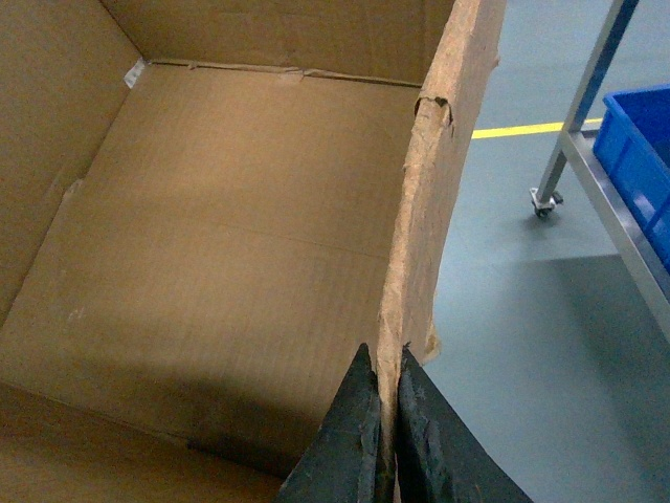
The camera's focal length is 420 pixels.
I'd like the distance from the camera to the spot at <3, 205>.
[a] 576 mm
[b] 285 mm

b

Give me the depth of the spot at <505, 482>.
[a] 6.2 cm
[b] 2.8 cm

a

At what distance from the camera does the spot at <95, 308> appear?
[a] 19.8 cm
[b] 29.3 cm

b

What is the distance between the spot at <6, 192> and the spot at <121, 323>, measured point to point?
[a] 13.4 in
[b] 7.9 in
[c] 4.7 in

c

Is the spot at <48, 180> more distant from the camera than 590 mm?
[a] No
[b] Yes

a

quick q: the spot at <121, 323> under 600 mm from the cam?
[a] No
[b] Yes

b

